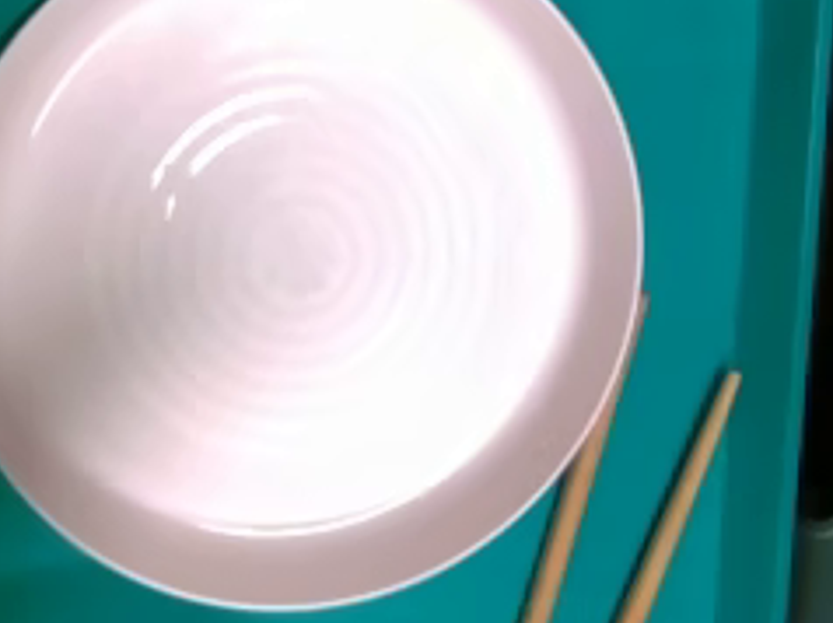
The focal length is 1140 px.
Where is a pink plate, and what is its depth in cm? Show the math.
Position in the image: (288, 236)
Edges: (46, 7), (533, 495)
Span in the image = √((533 - 46)² + (495 - 7)²) = 689 px
True span ≈ 18.5 cm
Distance = focal length · true span / span in the image = 1140 · 18.5 / 689 = 30.6 cm
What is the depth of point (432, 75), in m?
0.310
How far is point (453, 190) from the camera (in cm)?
31.7
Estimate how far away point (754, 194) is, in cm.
34.0
